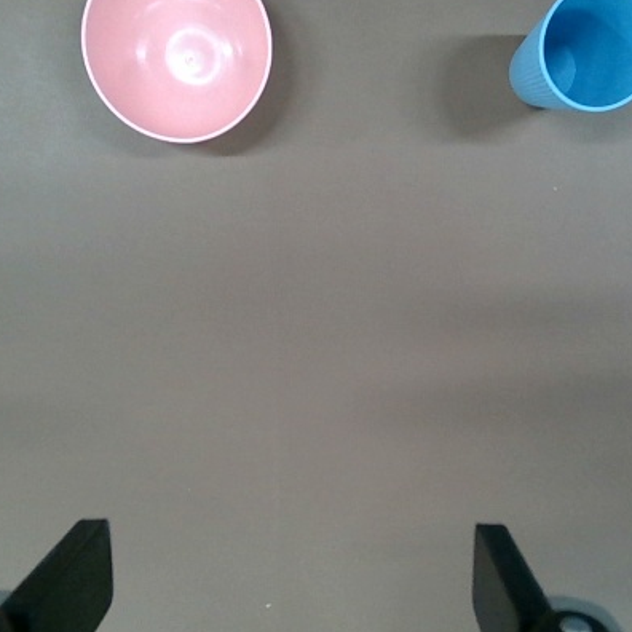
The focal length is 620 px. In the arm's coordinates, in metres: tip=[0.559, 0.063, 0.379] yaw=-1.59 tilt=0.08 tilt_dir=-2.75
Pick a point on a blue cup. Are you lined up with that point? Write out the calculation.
Blue cup: pixel (594, 47)
Going straight down, the gripper lands at: (308, 301)
Offset right in the image ≈ 0.220 m
Offset up in the image ≈ 0.198 m
Image right, in the arm's axes = (cos(yaw), sin(yaw)) = (cos(-1.59), sin(-1.59)) = (-0.019, -1.000)
Image up, in the arm's axes = (-sin(yaw), cos(yaw)) = (1.000, -0.019)
Move = offset right · image right + offset up · image up = 0.220 · (-0.019, -1.000) + 0.198 · (1.000, -0.019) = (0.194, -0.224) m
Target = tip + move = (0.559, 0.063) + (0.194, -0.224) = (0.753, -0.161) m
Distance to move = √(0.194² + (-0.224)²) = 0.296 m
Lined up (within 0.02 m)? 0.296 ≥ 0.02, so no
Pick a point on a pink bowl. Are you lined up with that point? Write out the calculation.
Pink bowl: pixel (177, 39)
Going straight down, the gripper lands at: (308, 301)
Offset right in the image ≈ -0.095 m
Offset up in the image ≈ 0.208 m
Image right, in the arm's axes = (cos(yaw), sin(yaw)) = (cos(-1.59), sin(-1.59)) = (-0.019, -1.000)
Image up, in the arm's axes = (-sin(yaw), cos(yaw)) = (1.000, -0.019)
Move = offset right · image right + offset up · image up = -0.095 · (-0.019, -1.000) + 0.208 · (1.000, -0.019) = (0.210, 0.091) m
Target = tip + move = (0.559, 0.063) + (0.210, 0.091) = (0.769, 0.154) m
Distance to move = √(0.210² + 0.091²) = 0.229 m
Lined up (within 0.02 m)? 0.229 ≥ 0.02, so no
